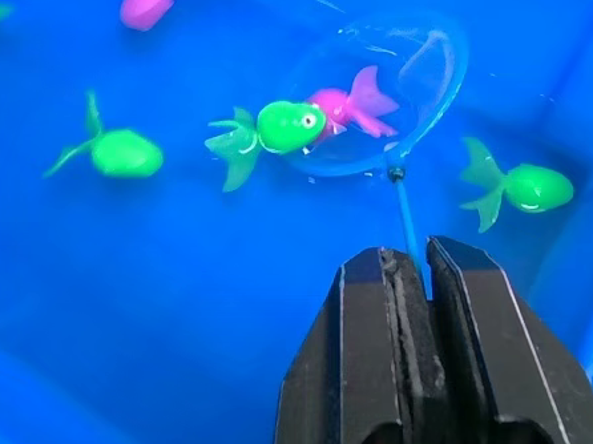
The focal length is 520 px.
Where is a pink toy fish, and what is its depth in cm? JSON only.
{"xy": [360, 107], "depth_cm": 19.8}
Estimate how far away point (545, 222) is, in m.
0.192
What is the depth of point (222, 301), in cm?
17.7
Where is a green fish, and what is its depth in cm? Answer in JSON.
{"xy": [286, 126], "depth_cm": 18.2}
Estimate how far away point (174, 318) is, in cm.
17.3
